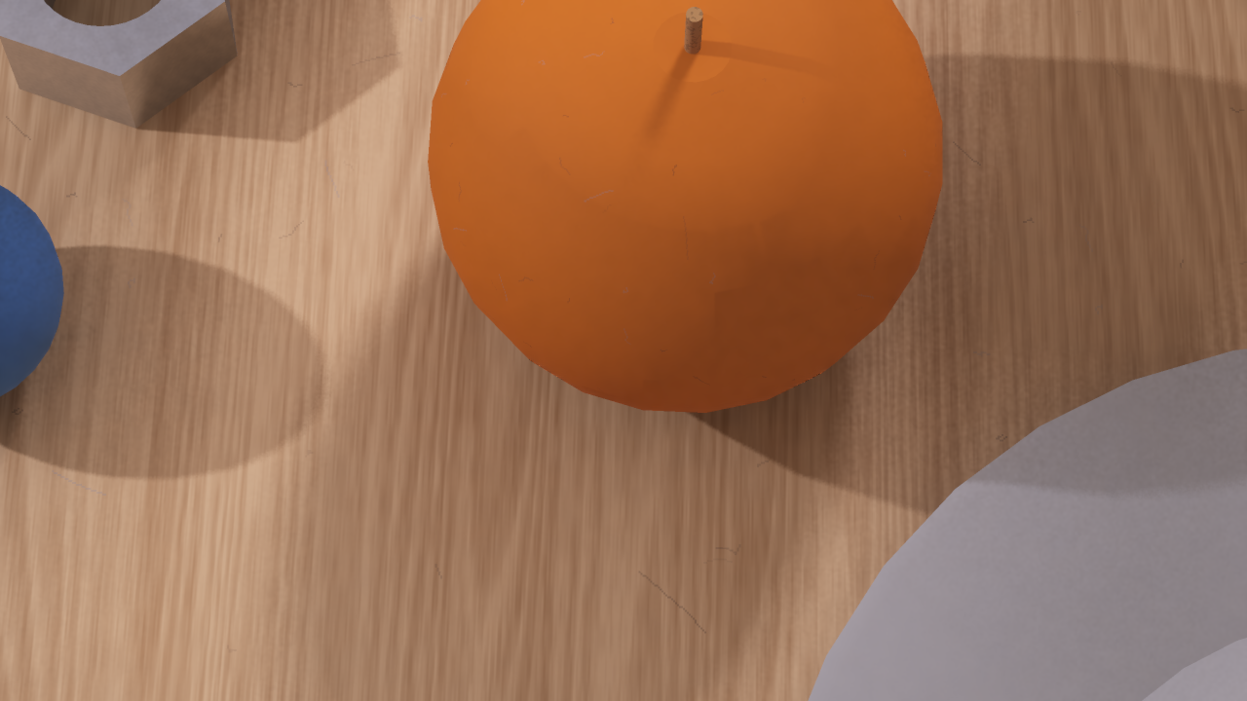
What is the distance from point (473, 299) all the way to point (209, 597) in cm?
6.8

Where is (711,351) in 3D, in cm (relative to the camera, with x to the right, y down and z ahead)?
(1.3, 0.0, 46.8)

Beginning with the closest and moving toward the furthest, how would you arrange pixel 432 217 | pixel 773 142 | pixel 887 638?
pixel 773 142 < pixel 887 638 < pixel 432 217

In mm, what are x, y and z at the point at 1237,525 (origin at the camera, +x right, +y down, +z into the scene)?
(100, 28, 501)

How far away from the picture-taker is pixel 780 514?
512 mm

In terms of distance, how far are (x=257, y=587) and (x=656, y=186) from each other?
0.341 ft

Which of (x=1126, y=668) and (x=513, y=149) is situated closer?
(x=513, y=149)

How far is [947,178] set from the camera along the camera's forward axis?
1.756 ft

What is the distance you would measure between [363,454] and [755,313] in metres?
0.084

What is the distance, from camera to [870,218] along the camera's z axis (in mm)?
466

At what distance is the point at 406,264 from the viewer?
52.8 centimetres

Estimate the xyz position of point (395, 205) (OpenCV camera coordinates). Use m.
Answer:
(-0.039, -0.025, 0.532)

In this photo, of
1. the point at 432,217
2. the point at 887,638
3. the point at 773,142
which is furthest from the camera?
the point at 432,217

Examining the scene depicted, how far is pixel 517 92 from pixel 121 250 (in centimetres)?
9.8

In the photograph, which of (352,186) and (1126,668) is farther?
(352,186)

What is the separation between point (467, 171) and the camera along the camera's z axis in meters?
0.472

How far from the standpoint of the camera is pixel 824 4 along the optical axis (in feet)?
1.535

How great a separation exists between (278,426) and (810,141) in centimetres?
11.2

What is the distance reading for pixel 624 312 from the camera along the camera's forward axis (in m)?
0.464

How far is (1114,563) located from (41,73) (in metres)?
0.200

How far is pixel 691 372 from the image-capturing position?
47.3 centimetres

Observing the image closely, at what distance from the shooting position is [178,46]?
52.5 cm

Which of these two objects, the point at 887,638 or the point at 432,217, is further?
the point at 432,217
